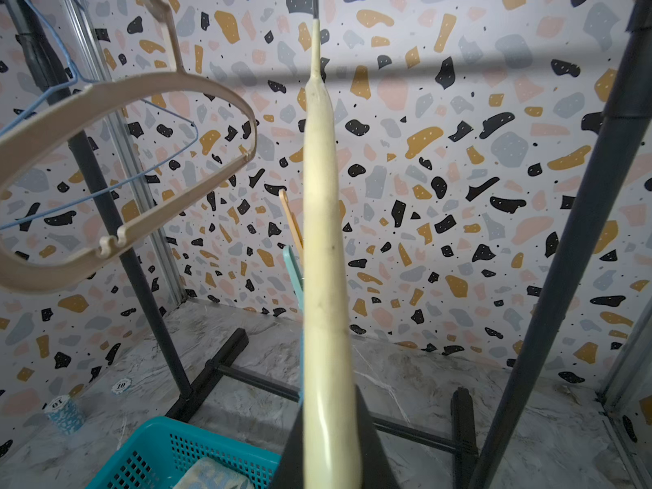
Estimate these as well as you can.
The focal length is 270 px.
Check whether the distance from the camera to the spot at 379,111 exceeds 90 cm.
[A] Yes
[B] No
B

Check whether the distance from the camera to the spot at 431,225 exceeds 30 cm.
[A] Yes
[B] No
A

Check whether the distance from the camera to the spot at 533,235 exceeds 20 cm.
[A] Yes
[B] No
A

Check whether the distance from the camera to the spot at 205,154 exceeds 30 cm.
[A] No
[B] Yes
B

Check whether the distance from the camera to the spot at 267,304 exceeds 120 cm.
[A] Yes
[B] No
B

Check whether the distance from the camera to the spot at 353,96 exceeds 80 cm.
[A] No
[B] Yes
A

